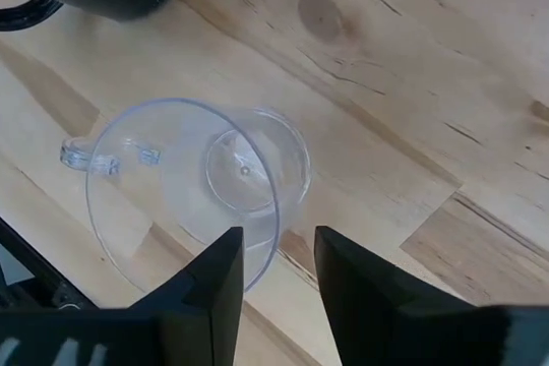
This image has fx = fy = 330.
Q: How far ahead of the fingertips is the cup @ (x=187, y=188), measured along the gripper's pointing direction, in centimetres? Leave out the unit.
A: 9.4
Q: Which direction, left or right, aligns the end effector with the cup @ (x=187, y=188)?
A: left
